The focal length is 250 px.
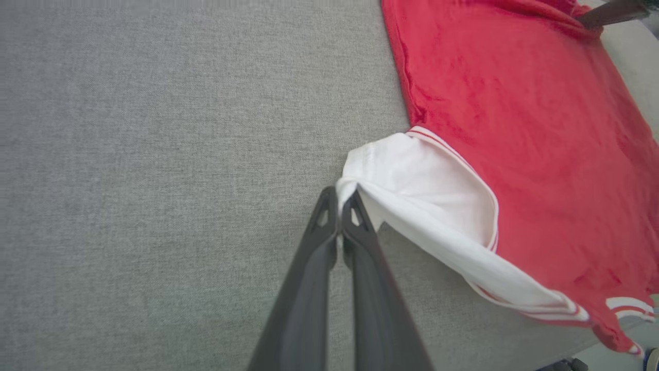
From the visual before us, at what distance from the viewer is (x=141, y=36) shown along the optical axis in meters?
0.164

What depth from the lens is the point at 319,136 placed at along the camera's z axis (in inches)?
6.81

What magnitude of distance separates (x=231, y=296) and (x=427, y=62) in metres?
0.227

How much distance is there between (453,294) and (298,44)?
21.5 centimetres

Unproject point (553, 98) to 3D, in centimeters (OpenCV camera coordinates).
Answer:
(22.8, -8.1, 24.7)

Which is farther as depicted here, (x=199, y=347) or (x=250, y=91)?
(x=250, y=91)

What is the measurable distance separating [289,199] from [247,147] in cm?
4.2

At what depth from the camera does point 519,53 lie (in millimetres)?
249

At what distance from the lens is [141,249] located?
0.441 feet

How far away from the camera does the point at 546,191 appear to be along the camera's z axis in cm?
21.5

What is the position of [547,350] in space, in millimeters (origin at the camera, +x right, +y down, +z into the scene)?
(173, 138, 188)

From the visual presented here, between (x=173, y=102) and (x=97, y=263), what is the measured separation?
0.100m

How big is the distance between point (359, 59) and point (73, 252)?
0.720 feet

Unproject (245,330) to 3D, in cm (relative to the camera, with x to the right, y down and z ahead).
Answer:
(-4.7, 8.6, 13.9)

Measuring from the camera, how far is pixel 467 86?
0.718 ft

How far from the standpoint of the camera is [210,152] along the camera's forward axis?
0.504ft

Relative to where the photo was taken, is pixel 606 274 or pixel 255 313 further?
pixel 606 274

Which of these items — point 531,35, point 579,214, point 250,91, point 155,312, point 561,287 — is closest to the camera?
point 155,312

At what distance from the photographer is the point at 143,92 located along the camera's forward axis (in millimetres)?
154

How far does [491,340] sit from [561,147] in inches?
7.42

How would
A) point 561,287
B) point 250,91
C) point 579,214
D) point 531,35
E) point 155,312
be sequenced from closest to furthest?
point 155,312, point 250,91, point 561,287, point 579,214, point 531,35

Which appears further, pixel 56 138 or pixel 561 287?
pixel 561 287

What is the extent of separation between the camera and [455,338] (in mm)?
170
